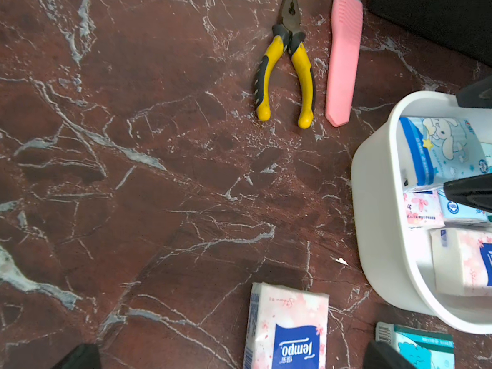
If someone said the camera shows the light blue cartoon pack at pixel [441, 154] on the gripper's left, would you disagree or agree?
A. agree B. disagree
B
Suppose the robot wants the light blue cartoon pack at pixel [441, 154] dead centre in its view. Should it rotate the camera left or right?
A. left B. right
B
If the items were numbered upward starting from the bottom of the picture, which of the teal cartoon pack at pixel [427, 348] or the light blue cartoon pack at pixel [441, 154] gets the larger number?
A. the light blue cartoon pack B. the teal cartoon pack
A
